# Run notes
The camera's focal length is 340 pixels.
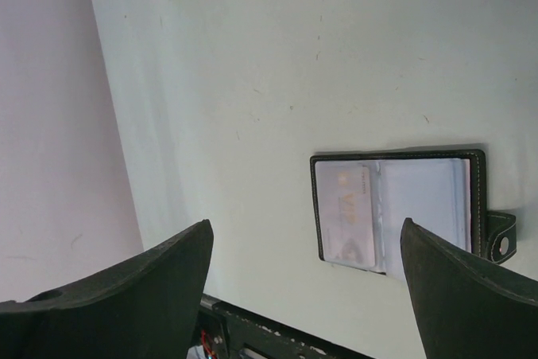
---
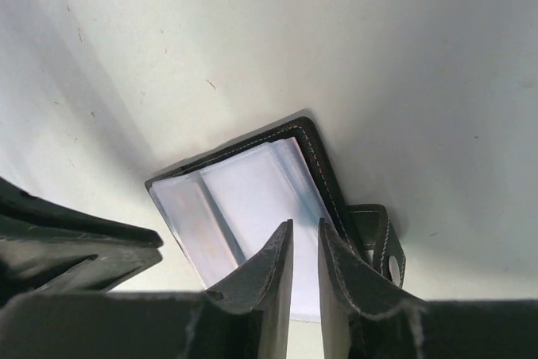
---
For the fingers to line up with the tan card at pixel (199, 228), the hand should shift 6.5cm to the left.
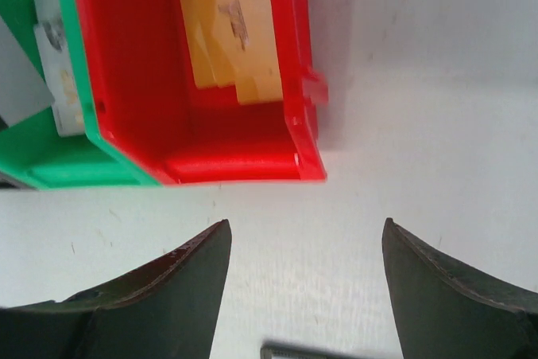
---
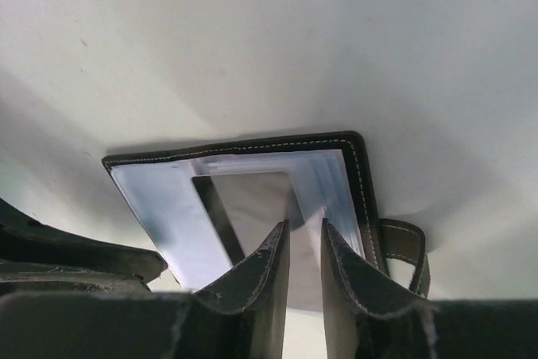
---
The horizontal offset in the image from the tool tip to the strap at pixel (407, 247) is 4.3cm to the right.
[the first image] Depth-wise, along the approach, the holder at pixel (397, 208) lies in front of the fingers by 7.4cm.
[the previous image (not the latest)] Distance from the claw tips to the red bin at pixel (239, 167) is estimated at 9.1cm.
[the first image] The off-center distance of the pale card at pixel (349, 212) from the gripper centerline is 3.7cm to the right.
